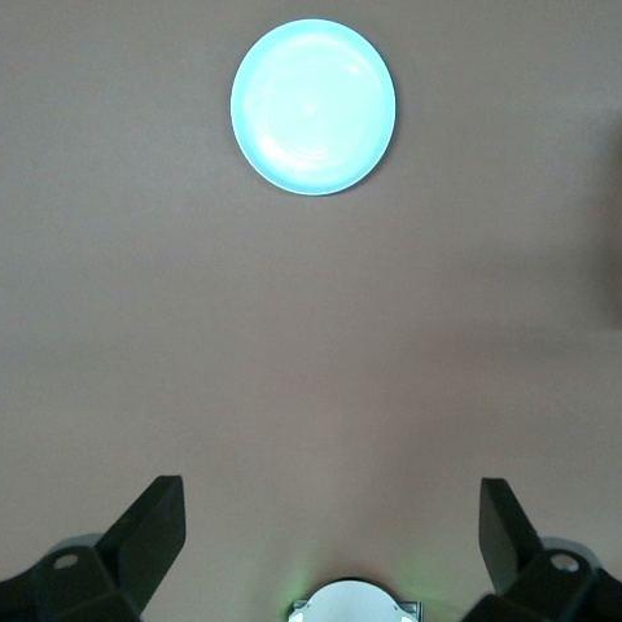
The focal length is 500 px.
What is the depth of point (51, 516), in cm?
71.4
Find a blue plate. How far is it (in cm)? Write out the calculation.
Pixel: (314, 100)
Endpoints: (231, 107), (394, 107)
Span in pixels = 394 - 231 = 163 px
True span ≈ 18.4 cm
Depth = focal length * true span / span in pixels = 500 * 18.4 / 163 = 56.4 cm
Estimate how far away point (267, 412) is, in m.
0.66
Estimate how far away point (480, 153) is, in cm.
57.6
